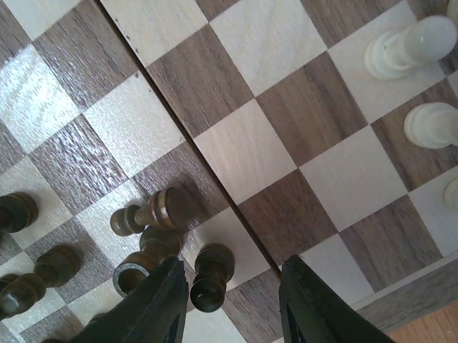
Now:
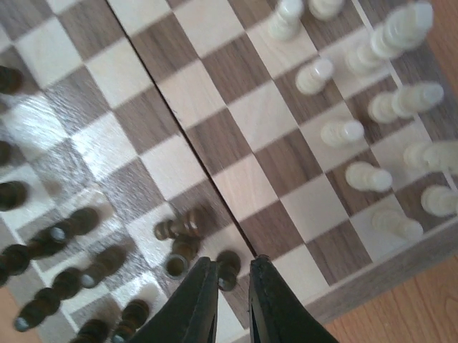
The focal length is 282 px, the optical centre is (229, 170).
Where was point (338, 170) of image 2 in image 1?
[392, 118]
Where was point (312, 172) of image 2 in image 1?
[350, 124]
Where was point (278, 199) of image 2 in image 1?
[297, 169]
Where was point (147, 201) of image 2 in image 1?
[101, 178]
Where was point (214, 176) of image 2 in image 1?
[196, 138]
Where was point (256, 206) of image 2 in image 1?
[263, 181]
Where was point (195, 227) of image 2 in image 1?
[166, 216]
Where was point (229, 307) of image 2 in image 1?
[229, 321]
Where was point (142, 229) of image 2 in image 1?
[100, 219]
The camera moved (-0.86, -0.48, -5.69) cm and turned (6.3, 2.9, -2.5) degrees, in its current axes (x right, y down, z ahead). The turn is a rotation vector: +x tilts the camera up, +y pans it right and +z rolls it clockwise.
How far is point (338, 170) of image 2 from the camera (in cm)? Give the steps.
In image 1: (392, 118)
Lens distortion: small
Corrected for the turn = (392, 118) rotated by (-6.3, -2.9, 2.5) degrees = (373, 157)
Shift in x = 373 − 338 = 35 px
Pixels from centre = 373 − 229 = 144 px
Depth = (focal length × move right − pixels from centre × move ahead) ÷ shift = (282 × (-0.86) − 144 × (-5.69)) ÷ 35 = (-242.52 − (-819.36)) ÷ 35 = 576.84 ÷ 35 = 16.5 cm
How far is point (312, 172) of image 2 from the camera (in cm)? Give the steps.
In image 1: (350, 124)
Lens distortion: small
Corrected for the turn = (350, 124) rotated by (-6.3, -2.9, 2.5) degrees = (333, 161)
Shift in x = 333 − 312 = 21 px
Pixels from centre = 333 − 229 = 104 px
Depth = (focal length × move right − pixels from centre × move ahead) ÷ shift = (282 × (-0.86) − 104 × (-5.69)) ÷ 21 = (-242.52 − (-591.76)) ÷ 21 = 349.24 ÷ 21 = 16.6 cm
